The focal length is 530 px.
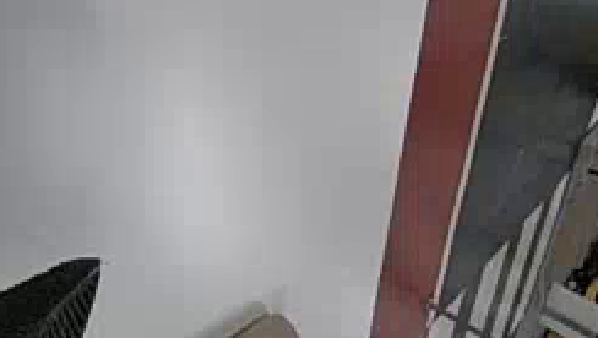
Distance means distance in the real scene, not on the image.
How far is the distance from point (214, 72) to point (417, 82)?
207.7 centimetres

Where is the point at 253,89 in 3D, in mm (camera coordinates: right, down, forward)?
(-33, -60, 394)

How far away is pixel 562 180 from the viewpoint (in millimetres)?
5912

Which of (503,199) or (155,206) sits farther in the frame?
(503,199)

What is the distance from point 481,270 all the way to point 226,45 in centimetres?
457.5

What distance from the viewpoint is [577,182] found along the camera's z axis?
618.4 cm

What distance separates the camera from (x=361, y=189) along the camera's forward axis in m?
0.566

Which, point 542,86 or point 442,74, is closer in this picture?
point 442,74

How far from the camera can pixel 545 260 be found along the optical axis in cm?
659.0

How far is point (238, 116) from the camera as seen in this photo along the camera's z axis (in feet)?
1.298

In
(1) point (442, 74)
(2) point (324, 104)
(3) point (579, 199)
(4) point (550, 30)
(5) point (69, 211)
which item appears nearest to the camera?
(5) point (69, 211)

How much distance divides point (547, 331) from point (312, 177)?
8.622m

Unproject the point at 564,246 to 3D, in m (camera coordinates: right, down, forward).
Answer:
(3.704, 1.067, 7.378)

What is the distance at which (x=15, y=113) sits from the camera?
11.16 inches

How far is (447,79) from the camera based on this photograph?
256.7 cm

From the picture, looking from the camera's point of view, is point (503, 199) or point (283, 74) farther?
point (503, 199)

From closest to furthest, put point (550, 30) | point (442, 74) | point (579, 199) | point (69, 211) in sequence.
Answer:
point (69, 211) → point (442, 74) → point (550, 30) → point (579, 199)

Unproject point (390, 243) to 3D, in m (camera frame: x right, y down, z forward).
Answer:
(0.480, 0.383, 2.792)

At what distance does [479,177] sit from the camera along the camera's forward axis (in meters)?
3.574

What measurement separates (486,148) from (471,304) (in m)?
1.763

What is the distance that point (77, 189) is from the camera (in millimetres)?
330

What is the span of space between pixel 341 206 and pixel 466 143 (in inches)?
108.33
